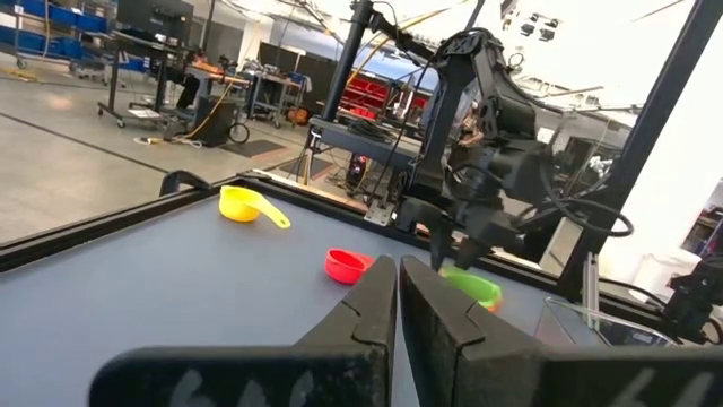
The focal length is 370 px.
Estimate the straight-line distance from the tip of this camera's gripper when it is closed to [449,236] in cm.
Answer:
43.4

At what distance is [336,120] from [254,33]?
432.7cm

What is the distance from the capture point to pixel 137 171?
3.115 m

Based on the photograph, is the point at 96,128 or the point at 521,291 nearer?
the point at 521,291

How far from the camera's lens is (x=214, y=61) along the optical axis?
477.3 centimetres

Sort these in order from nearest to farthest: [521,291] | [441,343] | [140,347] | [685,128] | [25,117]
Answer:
[441,343]
[140,347]
[521,291]
[685,128]
[25,117]

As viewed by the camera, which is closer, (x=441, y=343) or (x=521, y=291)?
(x=441, y=343)

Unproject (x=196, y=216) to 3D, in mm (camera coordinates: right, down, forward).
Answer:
(-270, 15, 583)

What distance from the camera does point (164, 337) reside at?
0.331 meters

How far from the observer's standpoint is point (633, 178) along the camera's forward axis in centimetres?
67.0

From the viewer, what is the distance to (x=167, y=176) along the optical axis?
25.64 inches

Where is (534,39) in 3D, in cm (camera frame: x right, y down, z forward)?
(191.2, -189.0, 407.9)

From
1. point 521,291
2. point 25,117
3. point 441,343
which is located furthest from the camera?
point 25,117

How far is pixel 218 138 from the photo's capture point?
472.0 centimetres

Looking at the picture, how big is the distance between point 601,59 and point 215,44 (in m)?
4.602

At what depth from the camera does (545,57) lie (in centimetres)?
408.5

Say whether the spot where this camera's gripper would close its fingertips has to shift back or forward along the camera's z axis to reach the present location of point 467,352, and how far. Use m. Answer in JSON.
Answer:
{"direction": "back", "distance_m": 0.053}

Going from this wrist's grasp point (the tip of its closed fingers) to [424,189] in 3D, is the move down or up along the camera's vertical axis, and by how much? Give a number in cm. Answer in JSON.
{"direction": "up", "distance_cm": 5.5}

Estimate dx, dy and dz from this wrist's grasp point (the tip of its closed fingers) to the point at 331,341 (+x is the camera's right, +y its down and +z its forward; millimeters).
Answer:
(-15, 3, -51)

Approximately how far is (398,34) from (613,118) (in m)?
3.918

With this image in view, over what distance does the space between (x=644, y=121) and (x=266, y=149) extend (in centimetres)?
491.9

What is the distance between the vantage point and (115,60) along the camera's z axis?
165.58 inches

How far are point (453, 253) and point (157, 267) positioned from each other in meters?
0.413

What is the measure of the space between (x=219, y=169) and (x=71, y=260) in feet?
12.196

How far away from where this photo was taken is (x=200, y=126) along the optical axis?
14.537 feet

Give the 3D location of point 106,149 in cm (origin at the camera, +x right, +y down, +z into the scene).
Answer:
(-240.8, -53.6, 338.4)

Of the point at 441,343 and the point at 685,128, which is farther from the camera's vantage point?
the point at 685,128
